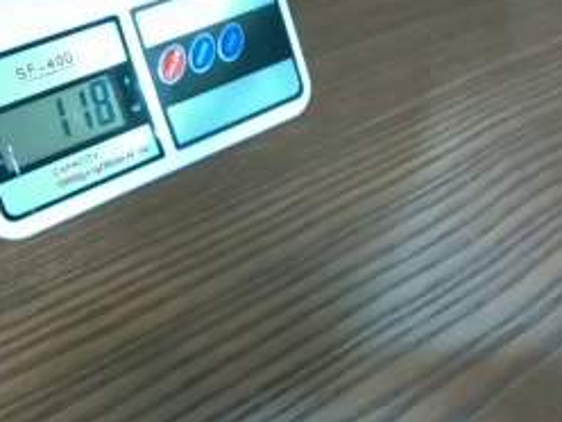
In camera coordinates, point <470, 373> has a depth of 37.7 cm.
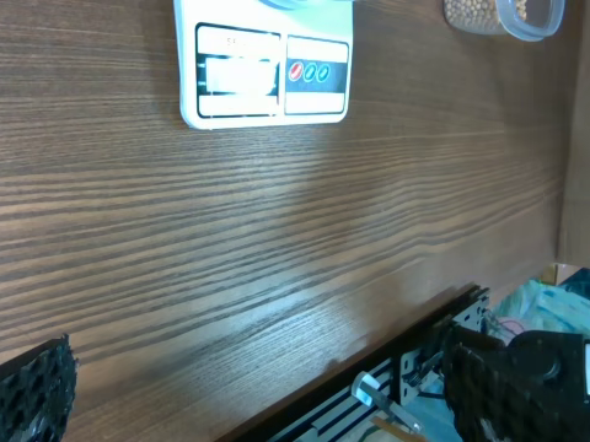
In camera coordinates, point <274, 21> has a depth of 26.6 cm.
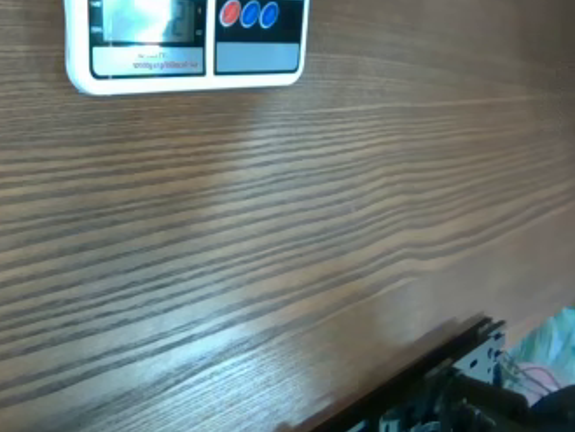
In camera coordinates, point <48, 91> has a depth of 23.9 cm.
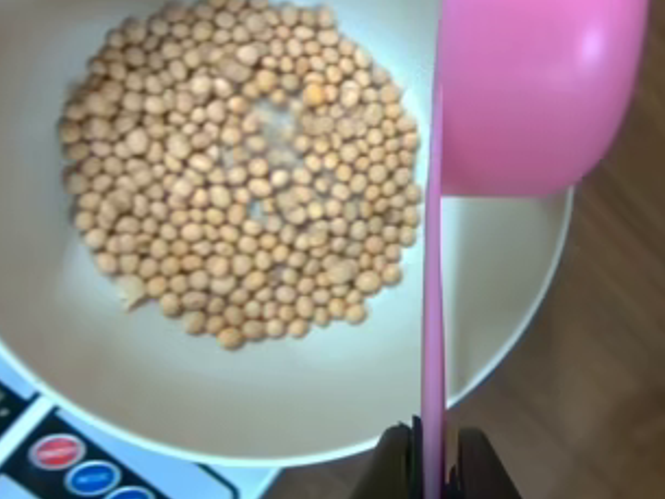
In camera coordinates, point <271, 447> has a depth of 18.5 cm.
